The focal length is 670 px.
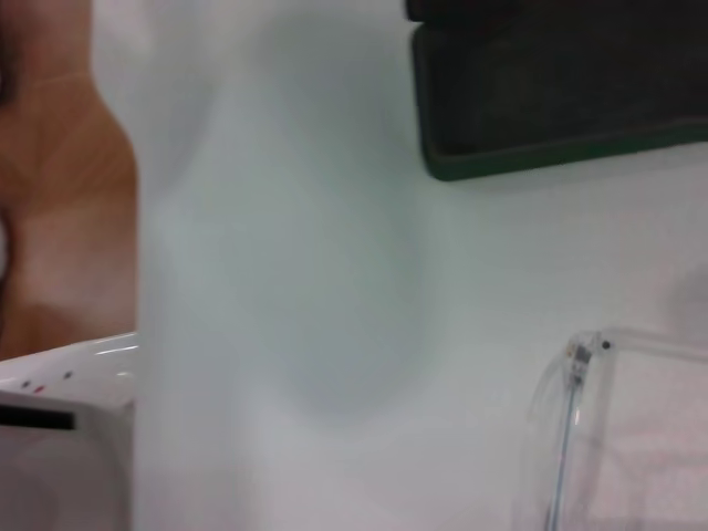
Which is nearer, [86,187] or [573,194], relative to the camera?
[573,194]

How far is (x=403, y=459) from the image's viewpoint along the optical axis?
0.246 metres

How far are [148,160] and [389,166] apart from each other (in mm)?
109

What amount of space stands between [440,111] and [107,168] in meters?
1.059

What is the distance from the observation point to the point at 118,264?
45.53 inches

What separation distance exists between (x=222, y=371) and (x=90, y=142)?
43.04 inches

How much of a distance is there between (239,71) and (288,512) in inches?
7.43

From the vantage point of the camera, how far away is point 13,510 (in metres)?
0.543

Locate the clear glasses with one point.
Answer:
[581,420]

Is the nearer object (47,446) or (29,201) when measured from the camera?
(47,446)

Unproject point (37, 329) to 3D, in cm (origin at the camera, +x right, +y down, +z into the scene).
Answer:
(-55.3, 10.5, 115.3)

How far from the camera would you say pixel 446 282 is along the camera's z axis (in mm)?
261

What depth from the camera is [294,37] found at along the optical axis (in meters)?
0.302

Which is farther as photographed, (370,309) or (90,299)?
(90,299)

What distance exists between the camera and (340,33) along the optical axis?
0.298m

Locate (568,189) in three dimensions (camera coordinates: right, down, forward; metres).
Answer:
(0.080, -0.030, 0.263)

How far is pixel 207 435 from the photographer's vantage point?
0.853ft

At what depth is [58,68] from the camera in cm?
128.2
